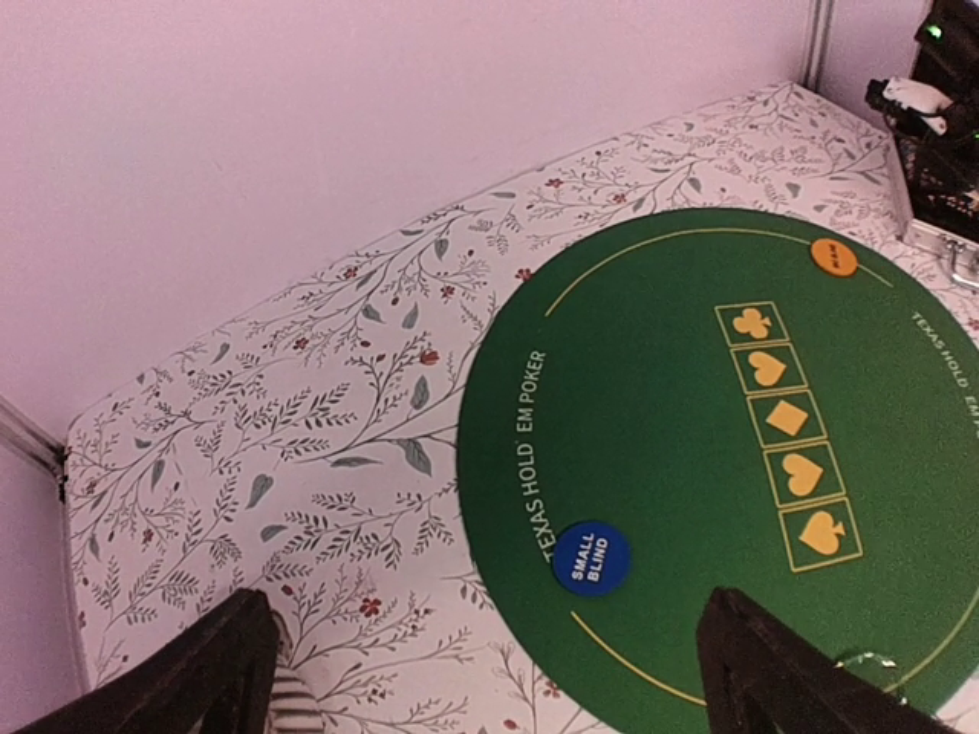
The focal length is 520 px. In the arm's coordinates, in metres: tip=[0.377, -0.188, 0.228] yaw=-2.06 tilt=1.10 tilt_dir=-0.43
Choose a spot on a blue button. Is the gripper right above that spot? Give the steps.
Blue button: pixel (592, 554)
Going straight down, the gripper lands at: (536, 676)
Gap right in the picture ≈ 0.037 m
Gap up in the picture ≈ 0.074 m
Picture right, in the arm's axes = (cos(yaw), sin(yaw)) = (cos(-2.06), sin(-2.06)) = (-0.470, -0.883)
Picture up, in the arm's axes = (-sin(yaw), cos(yaw)) = (0.883, -0.470)
Move = gap right × picture right + gap up × picture up = 0.037 × (-0.470, -0.883) + 0.074 × (0.883, -0.470) = (0.048, -0.067) m
Target = tip + move = (0.377, -0.188) + (0.048, -0.067) = (0.425, -0.255) m
Distance to move = √(0.048² + (-0.067)²) = 0.082 m
Lined up (within 0.02 m)? 0.082 ≥ 0.02, so no
